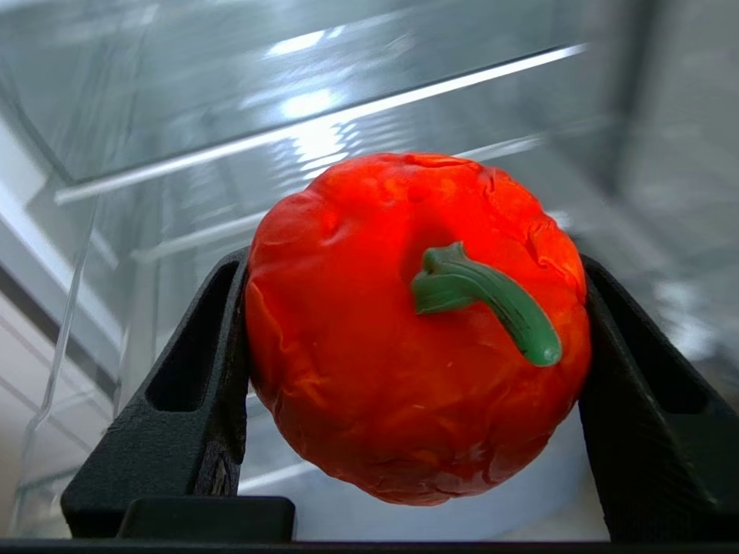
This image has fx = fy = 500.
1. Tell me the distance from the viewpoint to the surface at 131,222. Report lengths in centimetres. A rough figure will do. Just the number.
44
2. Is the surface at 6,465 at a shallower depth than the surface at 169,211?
No.
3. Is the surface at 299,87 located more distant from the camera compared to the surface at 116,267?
No.
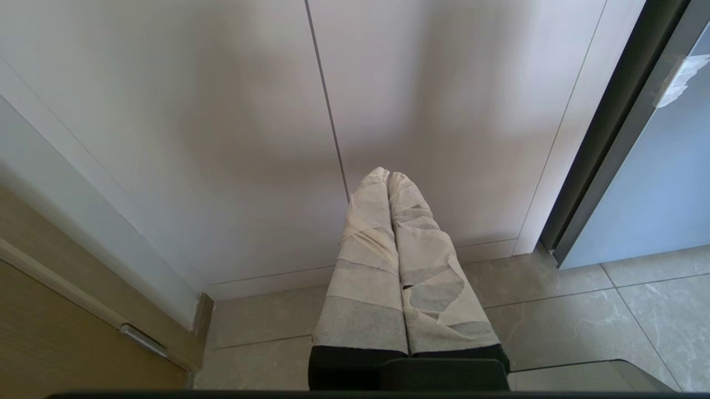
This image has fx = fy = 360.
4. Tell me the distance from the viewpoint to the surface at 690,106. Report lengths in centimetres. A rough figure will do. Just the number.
64
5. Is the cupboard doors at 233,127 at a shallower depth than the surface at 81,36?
No.
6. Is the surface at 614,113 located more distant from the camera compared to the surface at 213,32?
Yes.
